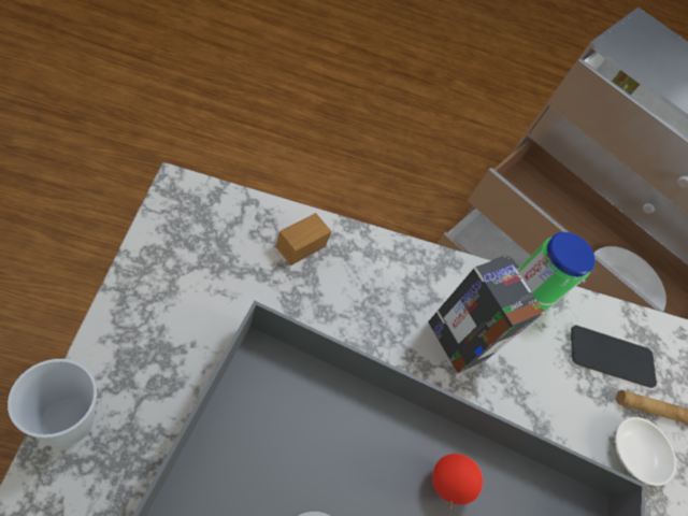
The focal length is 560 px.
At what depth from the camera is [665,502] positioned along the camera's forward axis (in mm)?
853

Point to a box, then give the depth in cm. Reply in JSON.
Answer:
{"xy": [484, 314], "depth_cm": 78.2}

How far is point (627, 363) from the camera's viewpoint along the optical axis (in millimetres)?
963

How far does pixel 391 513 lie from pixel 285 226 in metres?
0.472

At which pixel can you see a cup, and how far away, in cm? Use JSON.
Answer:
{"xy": [54, 402], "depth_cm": 71.1}

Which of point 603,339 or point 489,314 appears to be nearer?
point 489,314

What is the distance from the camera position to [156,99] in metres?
2.042

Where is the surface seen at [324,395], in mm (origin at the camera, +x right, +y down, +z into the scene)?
(-29, 197, 805)

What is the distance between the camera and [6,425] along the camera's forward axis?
1.368 metres

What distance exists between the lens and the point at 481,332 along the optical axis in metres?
0.799

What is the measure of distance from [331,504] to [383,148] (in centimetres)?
165.7

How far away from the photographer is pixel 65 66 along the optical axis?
6.622 ft

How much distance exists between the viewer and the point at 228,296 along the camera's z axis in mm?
854

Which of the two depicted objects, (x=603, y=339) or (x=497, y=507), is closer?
(x=497, y=507)

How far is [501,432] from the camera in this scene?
2.631 feet

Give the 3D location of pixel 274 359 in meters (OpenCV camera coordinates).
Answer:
(-0.101, 0.148, 0.815)

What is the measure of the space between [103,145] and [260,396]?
1413 mm

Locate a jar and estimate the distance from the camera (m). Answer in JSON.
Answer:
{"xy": [557, 268], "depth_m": 0.876}

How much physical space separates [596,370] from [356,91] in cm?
168.9

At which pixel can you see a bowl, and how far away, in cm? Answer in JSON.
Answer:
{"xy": [645, 452], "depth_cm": 88.6}

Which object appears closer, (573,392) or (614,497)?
(614,497)
